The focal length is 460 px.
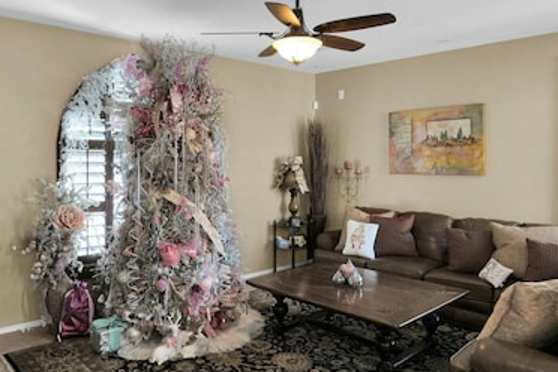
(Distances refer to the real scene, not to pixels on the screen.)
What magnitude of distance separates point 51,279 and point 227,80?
2.87m

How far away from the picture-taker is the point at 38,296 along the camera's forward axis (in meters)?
3.89

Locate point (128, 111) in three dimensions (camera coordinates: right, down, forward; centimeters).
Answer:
(-118, -58, 343)

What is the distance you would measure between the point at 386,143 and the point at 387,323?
3105 millimetres

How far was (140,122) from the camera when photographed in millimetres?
3349

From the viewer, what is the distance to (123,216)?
11.3ft

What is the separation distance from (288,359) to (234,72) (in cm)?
331

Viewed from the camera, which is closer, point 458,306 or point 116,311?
point 116,311

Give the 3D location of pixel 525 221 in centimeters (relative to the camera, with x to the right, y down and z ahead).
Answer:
(238, 33, 473)

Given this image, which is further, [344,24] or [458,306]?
[458,306]

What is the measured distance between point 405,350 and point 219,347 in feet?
4.46

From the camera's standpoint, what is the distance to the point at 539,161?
4609mm

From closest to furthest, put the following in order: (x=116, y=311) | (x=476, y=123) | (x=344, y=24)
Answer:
1. (x=344, y=24)
2. (x=116, y=311)
3. (x=476, y=123)

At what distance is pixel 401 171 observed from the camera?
5.54 metres

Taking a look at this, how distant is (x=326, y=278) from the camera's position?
3981mm

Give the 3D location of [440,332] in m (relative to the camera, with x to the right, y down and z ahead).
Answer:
(1.34, 1.22, 4.10)

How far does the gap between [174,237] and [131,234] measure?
332 millimetres

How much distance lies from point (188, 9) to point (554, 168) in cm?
365

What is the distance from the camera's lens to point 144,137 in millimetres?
3379

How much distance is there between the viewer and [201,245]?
3.47m

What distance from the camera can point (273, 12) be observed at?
2.71 meters

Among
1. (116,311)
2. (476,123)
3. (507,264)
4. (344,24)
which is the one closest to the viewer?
(344,24)

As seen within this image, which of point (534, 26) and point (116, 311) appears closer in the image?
point (116, 311)
